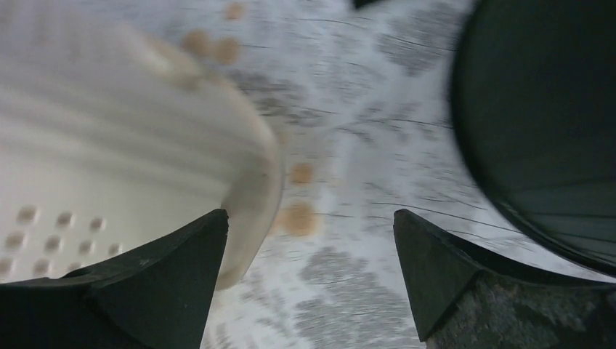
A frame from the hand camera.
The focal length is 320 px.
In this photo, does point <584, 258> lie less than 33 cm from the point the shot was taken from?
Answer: yes
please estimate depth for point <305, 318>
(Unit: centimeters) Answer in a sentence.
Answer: The z-distance from the camera to point <305, 318> is 26.2 cm.
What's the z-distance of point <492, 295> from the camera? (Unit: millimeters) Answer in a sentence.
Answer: Point <492, 295> is at a depth of 68 mm.
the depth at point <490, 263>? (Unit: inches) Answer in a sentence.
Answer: Point <490, 263> sits 3.3 in from the camera.
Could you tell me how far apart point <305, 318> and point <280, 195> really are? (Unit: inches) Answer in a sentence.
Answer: In the real scene, point <305, 318> and point <280, 195> are separated by 4.1 in, point to point.
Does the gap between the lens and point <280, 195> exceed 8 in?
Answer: yes
